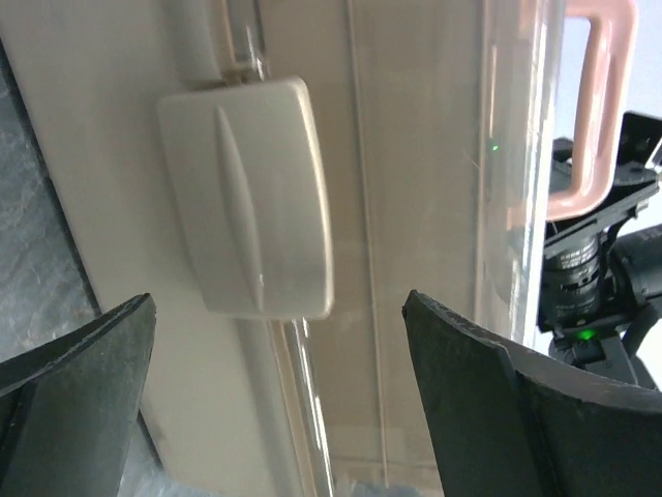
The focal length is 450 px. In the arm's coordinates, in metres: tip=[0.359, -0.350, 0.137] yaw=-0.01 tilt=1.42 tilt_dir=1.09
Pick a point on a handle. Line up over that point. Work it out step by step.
Handle: at (594, 144)
Going straight down, the gripper lands at: (1, 313)
Offset right in the image ≈ 0.115 m
Offset up in the image ≈ 0.088 m
Image right, in the arm's axes = (cos(yaw), sin(yaw)) = (cos(-0.01), sin(-0.01)) = (1.000, -0.010)
Image up, in the arm's axes = (-sin(yaw), cos(yaw)) = (0.010, 1.000)
Move = offset right × image right + offset up × image up = 0.115 × (1.000, -0.010) + 0.088 × (0.010, 1.000) = (0.116, 0.087) m
New position = tip + move = (0.359, -0.350) + (0.116, 0.087) = (0.475, -0.263) m
Length of the move = √(0.116² + 0.087²) = 0.145 m
Lined up to begin with (within 0.02 m)? 0.145 ≥ 0.02, so no
